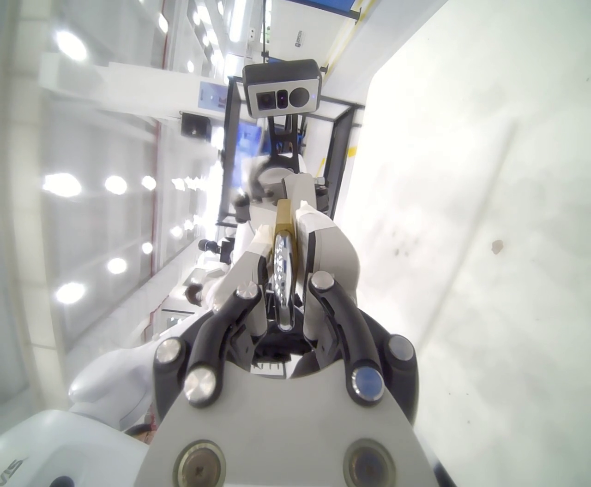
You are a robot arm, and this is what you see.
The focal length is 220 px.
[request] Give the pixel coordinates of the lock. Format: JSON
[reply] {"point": [282, 263]}
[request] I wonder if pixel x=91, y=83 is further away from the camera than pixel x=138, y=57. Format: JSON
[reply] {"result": false}
